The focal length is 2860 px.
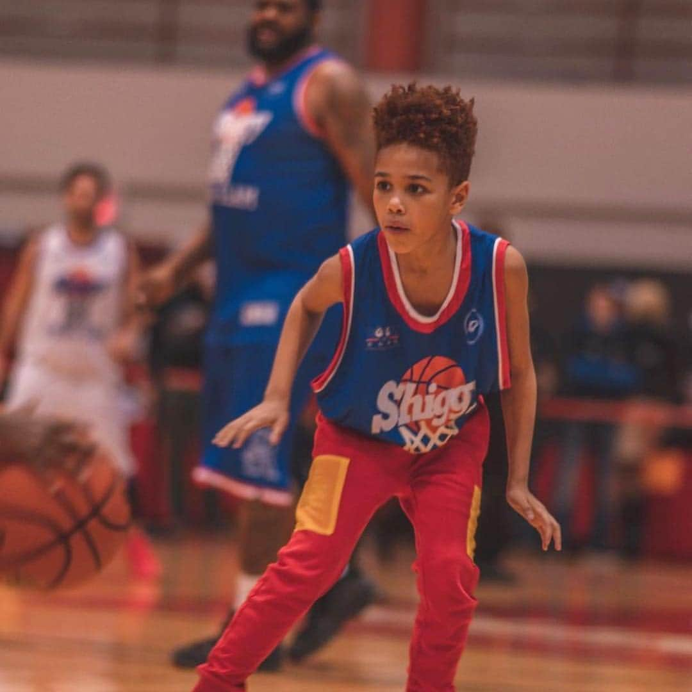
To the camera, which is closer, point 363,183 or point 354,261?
point 354,261

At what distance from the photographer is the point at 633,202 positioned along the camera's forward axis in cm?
2203

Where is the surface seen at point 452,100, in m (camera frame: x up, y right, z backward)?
(0.53, 0.23, -6.19)

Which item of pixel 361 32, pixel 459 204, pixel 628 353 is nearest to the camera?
pixel 459 204

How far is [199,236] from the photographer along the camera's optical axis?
9531 mm

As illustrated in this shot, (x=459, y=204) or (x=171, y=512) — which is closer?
(x=459, y=204)

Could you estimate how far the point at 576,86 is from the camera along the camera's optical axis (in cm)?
2184

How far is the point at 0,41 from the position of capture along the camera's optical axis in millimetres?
24203

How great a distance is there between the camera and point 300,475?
1016 cm

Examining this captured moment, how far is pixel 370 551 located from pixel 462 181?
12262 millimetres

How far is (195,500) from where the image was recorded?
20484 millimetres

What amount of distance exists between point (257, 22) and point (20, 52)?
1547 centimetres

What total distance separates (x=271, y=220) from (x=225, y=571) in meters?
6.29

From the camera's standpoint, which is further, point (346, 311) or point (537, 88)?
point (537, 88)

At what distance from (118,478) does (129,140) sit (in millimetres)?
14966

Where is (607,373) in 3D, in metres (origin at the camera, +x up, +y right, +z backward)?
(-0.19, 1.76, -19.28)

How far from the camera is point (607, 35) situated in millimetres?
23828

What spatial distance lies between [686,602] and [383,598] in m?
2.14

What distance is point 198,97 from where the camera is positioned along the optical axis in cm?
2198

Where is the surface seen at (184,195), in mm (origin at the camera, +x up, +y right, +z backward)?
(1185, -1271, -22531)

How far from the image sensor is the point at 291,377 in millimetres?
6254

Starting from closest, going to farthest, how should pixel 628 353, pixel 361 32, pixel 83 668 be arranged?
pixel 83 668 → pixel 628 353 → pixel 361 32

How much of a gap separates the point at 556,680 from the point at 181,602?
3.36 meters
